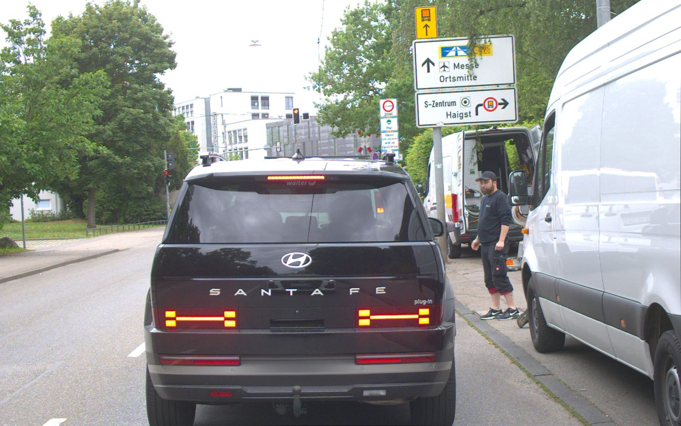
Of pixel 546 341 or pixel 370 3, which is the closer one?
pixel 546 341

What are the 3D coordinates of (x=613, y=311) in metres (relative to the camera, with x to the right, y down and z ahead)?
(1.79, 0.66, 7.89)

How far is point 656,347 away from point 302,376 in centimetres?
201

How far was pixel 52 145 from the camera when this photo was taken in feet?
120

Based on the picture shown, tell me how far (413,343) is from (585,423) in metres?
1.84

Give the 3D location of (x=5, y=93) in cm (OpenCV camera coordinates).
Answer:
(-1045, -360, 3817)

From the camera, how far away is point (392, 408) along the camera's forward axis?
22.3ft

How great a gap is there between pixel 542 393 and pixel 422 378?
2714 millimetres

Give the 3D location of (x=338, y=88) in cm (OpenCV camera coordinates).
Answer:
(0, -632, 6427)

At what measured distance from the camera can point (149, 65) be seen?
62783mm

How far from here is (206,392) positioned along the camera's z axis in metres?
6.67

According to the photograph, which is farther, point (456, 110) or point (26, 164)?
point (26, 164)

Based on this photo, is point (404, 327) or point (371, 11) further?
point (371, 11)

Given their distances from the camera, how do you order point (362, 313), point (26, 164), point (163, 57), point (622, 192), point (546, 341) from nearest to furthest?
point (362, 313), point (622, 192), point (546, 341), point (26, 164), point (163, 57)

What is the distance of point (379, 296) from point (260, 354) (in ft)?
2.38

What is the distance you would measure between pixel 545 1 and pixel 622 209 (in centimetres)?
1393

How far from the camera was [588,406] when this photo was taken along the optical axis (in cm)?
846

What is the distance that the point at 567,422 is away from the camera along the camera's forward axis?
7.98 m

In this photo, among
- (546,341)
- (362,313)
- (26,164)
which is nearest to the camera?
(362,313)

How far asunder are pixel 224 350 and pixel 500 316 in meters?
7.63

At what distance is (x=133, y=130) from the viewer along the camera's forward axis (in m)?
60.1

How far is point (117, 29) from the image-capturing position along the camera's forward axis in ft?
197

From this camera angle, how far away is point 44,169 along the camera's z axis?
1407 inches
